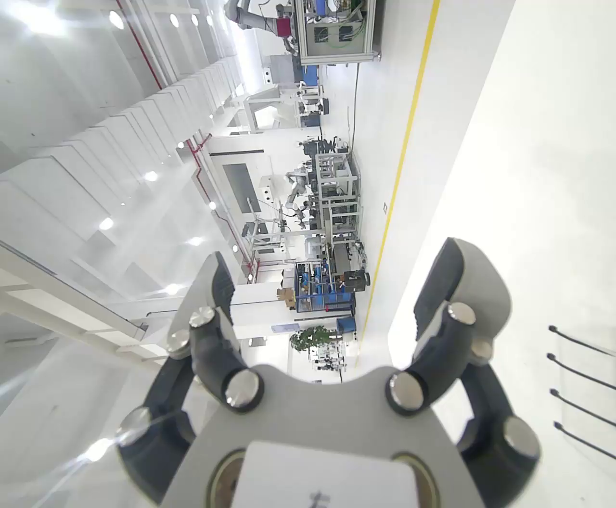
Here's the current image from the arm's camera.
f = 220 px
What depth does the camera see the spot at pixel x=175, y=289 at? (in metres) Looks like 5.283 metres.
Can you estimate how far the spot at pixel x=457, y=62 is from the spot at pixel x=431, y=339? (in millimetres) 1776 millimetres
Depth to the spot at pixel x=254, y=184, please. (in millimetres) Roughly 6342 millimetres.
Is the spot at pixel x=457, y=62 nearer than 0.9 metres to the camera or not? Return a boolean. false
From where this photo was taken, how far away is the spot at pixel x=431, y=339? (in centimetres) Approximately 7.0 centimetres.
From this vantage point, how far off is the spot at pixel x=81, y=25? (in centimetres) Approximately 299.9 centimetres.
